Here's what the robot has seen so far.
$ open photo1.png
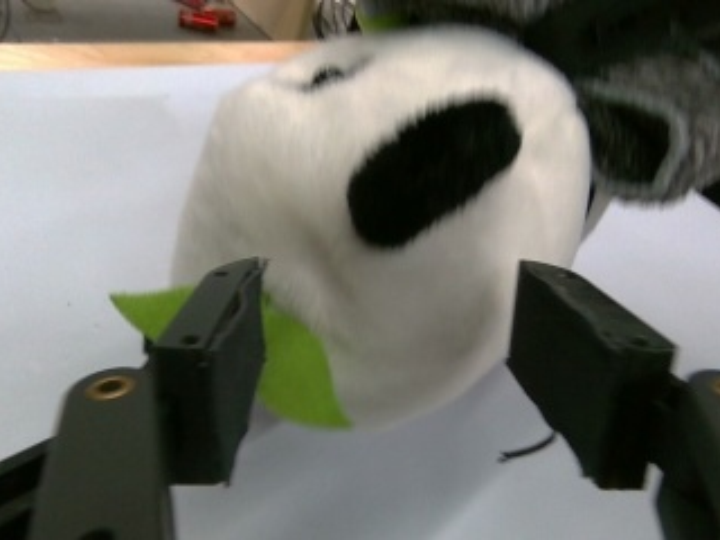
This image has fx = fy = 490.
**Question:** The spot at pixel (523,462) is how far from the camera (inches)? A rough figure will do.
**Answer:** about 9 inches

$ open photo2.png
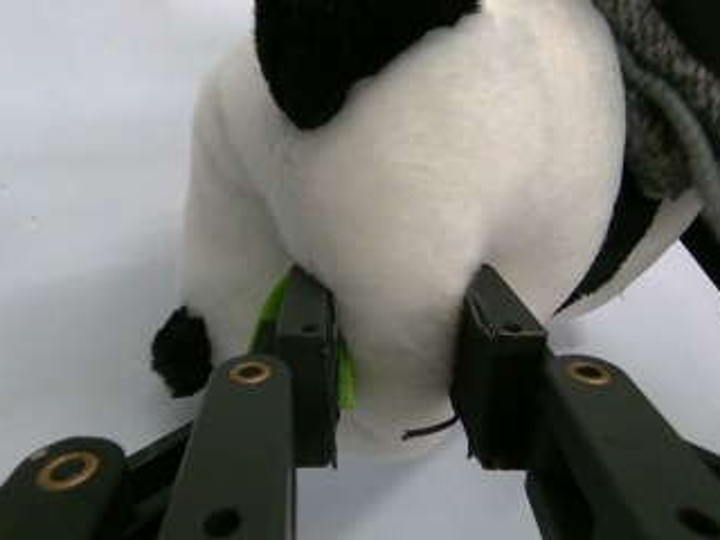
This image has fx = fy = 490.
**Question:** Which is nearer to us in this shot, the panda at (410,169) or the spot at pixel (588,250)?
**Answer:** the panda at (410,169)

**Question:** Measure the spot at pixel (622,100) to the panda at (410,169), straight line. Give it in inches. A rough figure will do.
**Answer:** about 3 inches

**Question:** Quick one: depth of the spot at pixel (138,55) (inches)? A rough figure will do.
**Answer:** about 9 inches

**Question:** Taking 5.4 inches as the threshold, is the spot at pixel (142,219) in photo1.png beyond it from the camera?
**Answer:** yes

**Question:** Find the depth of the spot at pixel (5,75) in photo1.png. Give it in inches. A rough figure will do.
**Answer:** about 11 inches

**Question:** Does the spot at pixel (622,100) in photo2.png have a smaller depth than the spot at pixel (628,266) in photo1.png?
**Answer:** yes

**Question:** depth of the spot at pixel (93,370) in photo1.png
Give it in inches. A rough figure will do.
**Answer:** about 7 inches

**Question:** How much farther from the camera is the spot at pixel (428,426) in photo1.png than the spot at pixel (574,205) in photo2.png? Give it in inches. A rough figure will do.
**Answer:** 4 inches

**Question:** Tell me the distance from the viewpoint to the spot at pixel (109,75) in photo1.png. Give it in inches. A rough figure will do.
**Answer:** about 12 inches

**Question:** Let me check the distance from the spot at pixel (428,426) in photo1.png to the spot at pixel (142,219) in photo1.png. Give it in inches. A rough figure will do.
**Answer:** about 7 inches

